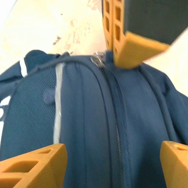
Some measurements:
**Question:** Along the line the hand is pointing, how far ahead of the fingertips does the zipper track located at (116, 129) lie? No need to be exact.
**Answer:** About 2 cm

